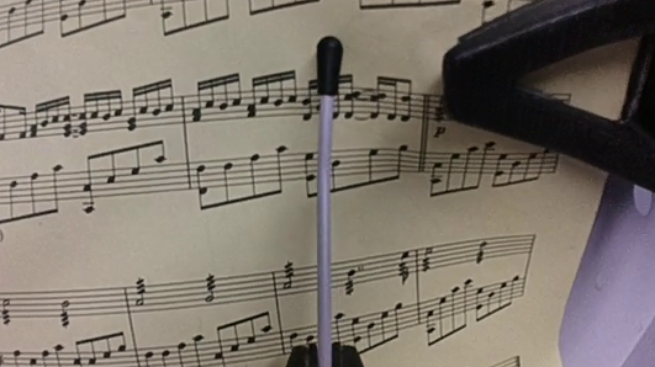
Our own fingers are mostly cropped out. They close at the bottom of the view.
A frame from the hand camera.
### How far laterally do the gripper fingers have to travel to be aligned with the sheet near (179,181)? A rough figure will do.
left 4 cm

### Give the up/down error between the gripper's forward axis and the sheet near (179,181), measured in the wrist camera view. A rough figure will do.
up 4 cm

### If we only count the gripper's forward direction, how far is the sheet near (179,181) from the fingertips? A rough figure will do.
3 cm

